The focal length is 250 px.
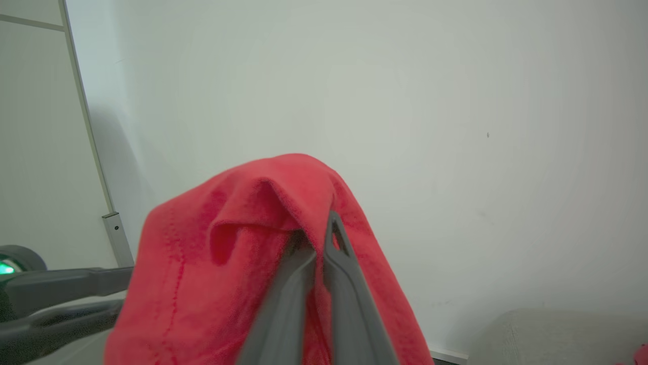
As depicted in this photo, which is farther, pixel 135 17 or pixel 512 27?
pixel 135 17

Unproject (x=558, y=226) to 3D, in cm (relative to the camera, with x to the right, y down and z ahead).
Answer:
(43.9, 4.8, 43.6)

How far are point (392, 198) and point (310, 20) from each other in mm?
417

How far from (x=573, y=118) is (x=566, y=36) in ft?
0.424

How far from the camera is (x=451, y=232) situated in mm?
522

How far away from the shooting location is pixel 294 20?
0.523 metres

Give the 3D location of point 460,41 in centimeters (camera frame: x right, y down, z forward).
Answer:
(24.3, -27.8, 41.8)

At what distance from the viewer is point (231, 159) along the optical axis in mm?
718

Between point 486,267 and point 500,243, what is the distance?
0.203 ft

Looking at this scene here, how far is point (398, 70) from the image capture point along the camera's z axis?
0.473 meters

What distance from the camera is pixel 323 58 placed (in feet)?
1.720

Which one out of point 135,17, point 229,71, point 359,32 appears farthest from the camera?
point 135,17

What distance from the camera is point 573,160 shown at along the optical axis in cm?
40.0

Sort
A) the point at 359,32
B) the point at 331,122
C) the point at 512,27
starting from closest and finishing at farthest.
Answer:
the point at 512,27 < the point at 359,32 < the point at 331,122

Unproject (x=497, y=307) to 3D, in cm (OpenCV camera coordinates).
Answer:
(38.6, 23.6, 52.6)

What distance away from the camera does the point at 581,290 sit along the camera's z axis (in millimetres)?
447

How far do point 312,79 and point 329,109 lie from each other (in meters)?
0.076

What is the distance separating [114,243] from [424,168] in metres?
0.942

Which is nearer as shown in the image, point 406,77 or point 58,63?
point 406,77

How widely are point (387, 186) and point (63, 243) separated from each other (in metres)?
0.891

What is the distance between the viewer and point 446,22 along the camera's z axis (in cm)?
41.8

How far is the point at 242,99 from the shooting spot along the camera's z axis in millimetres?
640
